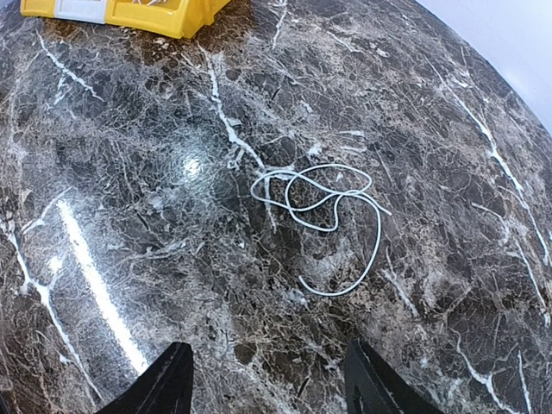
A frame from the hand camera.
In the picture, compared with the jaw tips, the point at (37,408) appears lower.
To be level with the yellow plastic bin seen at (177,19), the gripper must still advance 0.239 m.
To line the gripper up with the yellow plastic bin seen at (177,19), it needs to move 0.091 m left.
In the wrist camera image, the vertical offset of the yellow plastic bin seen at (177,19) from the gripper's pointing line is 0.151 m up.
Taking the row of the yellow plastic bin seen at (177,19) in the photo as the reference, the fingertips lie below it.
